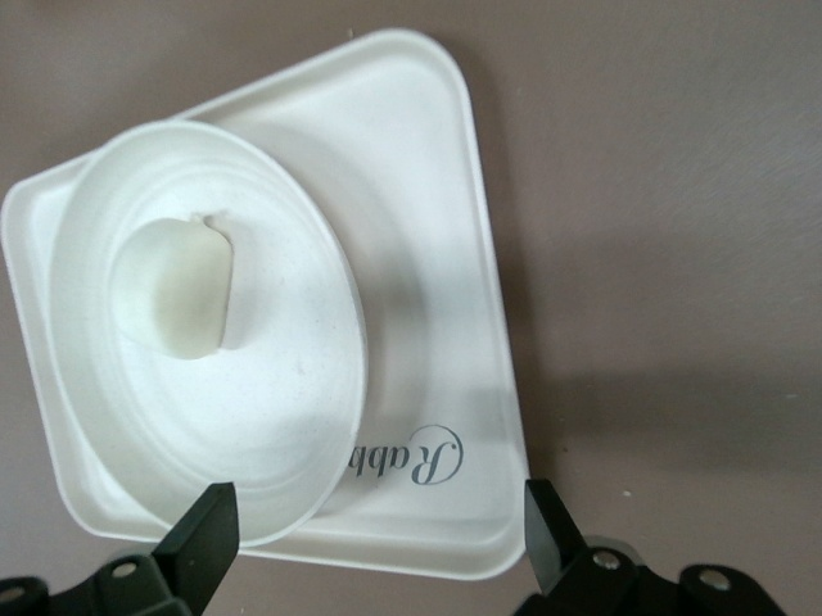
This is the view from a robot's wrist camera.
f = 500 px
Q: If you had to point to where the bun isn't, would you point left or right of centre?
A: right
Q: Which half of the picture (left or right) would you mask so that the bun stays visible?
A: right
